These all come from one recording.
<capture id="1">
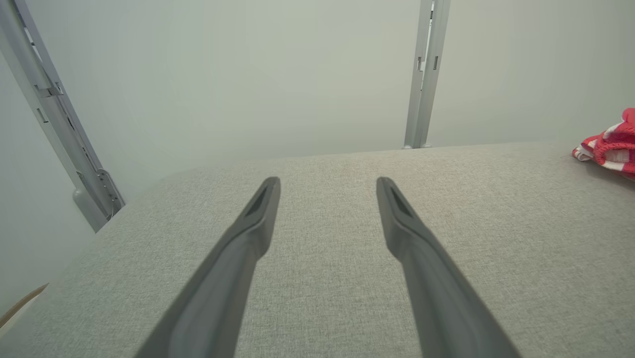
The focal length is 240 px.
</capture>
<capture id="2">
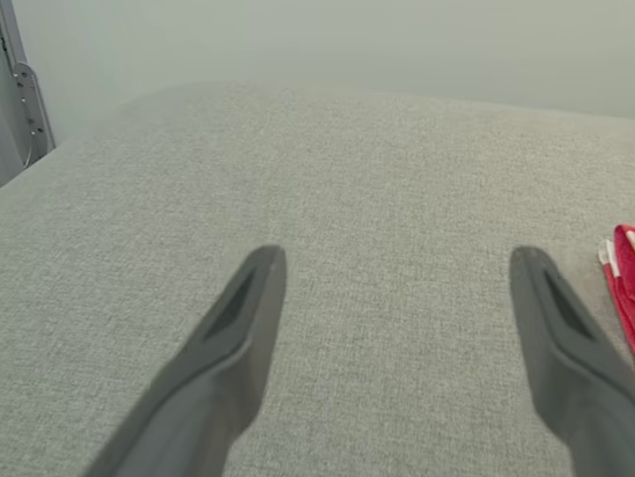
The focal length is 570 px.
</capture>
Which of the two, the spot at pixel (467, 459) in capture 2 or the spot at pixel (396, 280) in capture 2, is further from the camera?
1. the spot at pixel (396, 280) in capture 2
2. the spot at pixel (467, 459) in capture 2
1.
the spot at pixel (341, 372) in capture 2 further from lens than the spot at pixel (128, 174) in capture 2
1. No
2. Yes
1.
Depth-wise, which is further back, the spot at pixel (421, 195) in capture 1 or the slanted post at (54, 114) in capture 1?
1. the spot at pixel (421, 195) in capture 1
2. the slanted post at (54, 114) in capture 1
2.
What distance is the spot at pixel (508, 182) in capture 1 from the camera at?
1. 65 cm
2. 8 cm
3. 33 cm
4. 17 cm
3.
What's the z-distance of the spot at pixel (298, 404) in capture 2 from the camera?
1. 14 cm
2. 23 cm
2.
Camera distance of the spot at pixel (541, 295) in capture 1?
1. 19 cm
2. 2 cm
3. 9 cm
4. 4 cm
1.
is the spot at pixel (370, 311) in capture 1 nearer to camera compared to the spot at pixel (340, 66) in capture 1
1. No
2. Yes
2.
